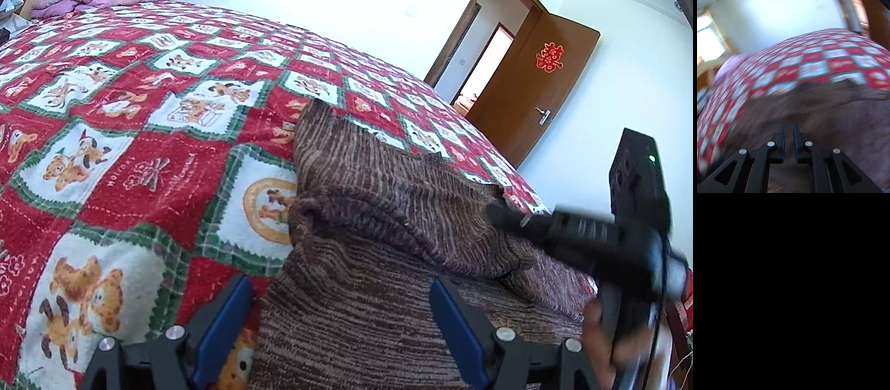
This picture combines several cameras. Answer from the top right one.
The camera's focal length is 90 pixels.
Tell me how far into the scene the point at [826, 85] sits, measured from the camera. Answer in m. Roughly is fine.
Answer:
It's roughly 0.21 metres from the lens.
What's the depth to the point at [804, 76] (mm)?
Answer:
266 millimetres or so.
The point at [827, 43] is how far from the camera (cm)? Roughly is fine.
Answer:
42 centimetres or so.
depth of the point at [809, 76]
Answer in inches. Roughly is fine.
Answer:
That's 10 inches.
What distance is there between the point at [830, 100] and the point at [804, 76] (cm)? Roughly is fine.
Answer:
Just about 12 centimetres.
